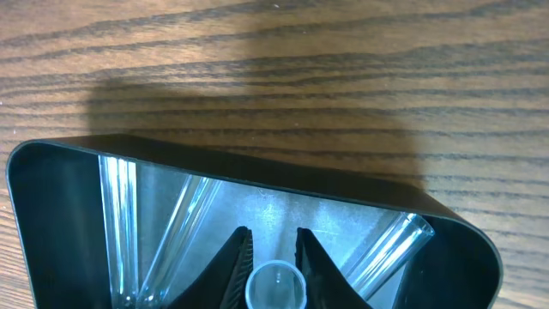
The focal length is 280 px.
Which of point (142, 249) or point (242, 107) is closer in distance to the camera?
point (242, 107)

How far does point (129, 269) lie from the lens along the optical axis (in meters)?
0.170

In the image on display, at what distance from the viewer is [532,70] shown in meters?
0.108

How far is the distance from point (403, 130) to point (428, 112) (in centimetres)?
1.2

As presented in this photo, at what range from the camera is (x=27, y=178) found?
0.388ft

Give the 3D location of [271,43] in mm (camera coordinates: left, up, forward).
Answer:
(1, 50, 122)

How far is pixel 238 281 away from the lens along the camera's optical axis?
7.9 centimetres

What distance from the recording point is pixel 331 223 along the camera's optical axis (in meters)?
0.139

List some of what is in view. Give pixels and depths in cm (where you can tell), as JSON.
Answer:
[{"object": "clear test tube", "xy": [274, 287]}, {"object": "tray", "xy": [51, 197], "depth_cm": 13.0}]

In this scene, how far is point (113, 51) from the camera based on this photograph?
0.139 m

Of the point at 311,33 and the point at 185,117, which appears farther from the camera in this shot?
the point at 185,117

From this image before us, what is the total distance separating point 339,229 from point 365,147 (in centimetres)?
4.3

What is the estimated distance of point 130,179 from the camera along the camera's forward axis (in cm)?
15.2

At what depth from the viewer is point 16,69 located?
153 millimetres

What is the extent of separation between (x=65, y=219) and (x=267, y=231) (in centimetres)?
10.1

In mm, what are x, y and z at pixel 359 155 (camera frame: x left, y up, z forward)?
(-39, 1, 128)

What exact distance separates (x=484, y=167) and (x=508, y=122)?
21mm
